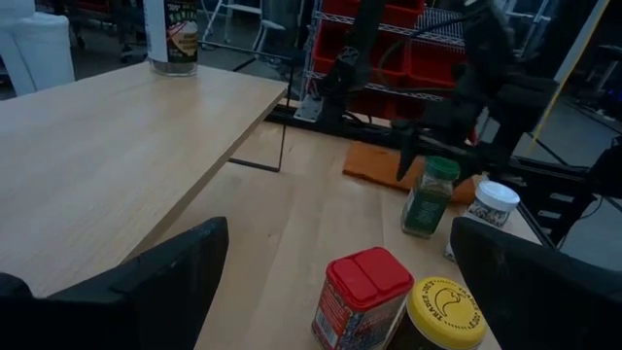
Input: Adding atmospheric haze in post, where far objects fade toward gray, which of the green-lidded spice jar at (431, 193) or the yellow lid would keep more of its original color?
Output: The yellow lid.
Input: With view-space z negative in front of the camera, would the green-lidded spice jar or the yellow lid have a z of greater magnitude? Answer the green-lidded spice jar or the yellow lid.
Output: The green-lidded spice jar.
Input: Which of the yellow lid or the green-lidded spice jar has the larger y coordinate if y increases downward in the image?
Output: The yellow lid.
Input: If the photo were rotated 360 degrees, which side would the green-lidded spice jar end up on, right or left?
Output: Right.
